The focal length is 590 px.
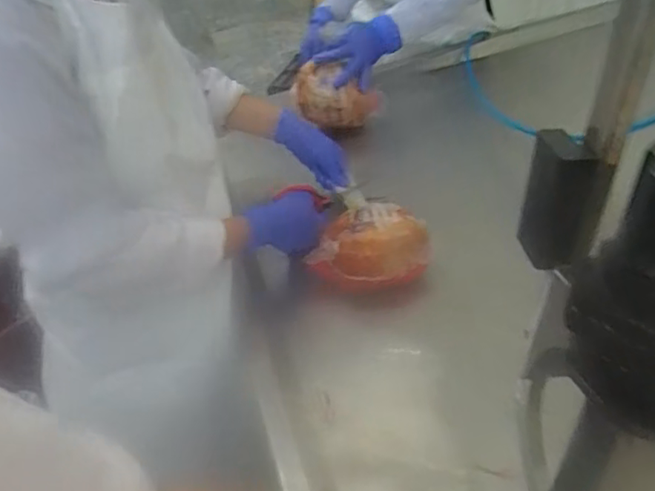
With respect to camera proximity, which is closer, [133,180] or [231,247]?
[133,180]

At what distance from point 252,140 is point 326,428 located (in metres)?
0.548

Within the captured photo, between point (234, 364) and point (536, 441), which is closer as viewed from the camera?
point (536, 441)

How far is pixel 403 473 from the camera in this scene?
0.591 metres

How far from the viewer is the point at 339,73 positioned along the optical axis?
3.606 ft

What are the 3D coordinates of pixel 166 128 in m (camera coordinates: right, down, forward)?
(-0.187, -0.136, 0.707)

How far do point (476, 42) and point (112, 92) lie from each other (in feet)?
2.899

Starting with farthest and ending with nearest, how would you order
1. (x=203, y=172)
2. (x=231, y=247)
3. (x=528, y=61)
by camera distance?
(x=528, y=61)
(x=231, y=247)
(x=203, y=172)

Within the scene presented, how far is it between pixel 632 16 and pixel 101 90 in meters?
0.534

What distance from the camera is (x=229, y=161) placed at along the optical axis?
3.440ft

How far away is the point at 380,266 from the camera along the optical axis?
0.765 metres

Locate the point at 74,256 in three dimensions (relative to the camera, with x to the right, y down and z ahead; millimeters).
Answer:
(-295, 13, 718)

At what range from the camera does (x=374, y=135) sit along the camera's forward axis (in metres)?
1.151

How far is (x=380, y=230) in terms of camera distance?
0.765 m

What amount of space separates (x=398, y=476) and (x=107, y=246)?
414mm

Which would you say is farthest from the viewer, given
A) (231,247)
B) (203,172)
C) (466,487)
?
(231,247)

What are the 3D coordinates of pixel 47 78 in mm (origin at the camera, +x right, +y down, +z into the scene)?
(-260, -156, 573)

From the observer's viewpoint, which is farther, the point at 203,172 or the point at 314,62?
the point at 314,62

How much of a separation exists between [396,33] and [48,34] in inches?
26.69

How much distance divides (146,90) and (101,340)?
342 millimetres

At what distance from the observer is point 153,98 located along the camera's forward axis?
0.685 metres

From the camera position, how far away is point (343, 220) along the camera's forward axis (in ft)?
2.630

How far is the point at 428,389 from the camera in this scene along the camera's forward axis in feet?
2.006
